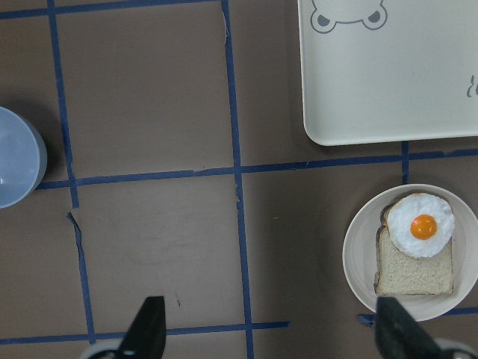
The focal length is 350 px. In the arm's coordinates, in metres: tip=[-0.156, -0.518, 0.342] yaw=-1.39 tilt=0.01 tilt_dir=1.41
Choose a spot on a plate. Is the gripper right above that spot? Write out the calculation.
Plate: pixel (359, 262)
Spot straight below the gripper: (252, 195)
Error right in the picture ≈ 0.158 m
Error up in the picture ≈ -0.100 m
Picture right, in the arm's axes = (cos(yaw), sin(yaw)) = (cos(-1.39), sin(-1.39)) = (0.180, -0.984)
Picture up, in the arm's axes = (-sin(yaw), cos(yaw)) = (0.984, 0.180)
Move = error right * picture right + error up * picture up = 0.158 * (0.180, -0.984) + (-0.100) * (0.984, 0.180) = (-0.070, -0.173) m
Goal = tip + move = (-0.156, -0.518) + (-0.070, -0.173) = (-0.226, -0.691) m
Length of the move = sqrt((-0.070)^2 + (-0.173)^2) = 0.187 m
Lined up (within 0.02 m)? 0.187 >= 0.02, so no
